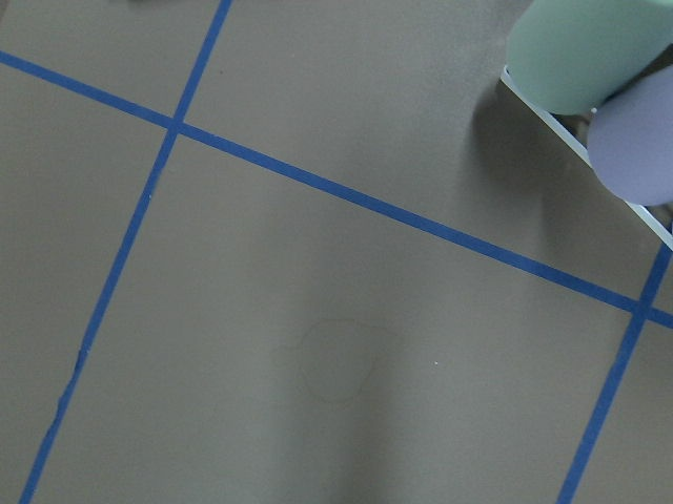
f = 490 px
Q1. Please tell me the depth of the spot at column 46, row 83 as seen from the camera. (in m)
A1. 0.440

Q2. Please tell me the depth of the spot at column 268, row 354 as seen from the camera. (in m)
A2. 0.412

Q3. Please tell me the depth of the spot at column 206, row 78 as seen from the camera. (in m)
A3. 0.425

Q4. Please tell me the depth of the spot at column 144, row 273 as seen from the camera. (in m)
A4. 0.427

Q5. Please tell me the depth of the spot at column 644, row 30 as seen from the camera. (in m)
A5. 0.245

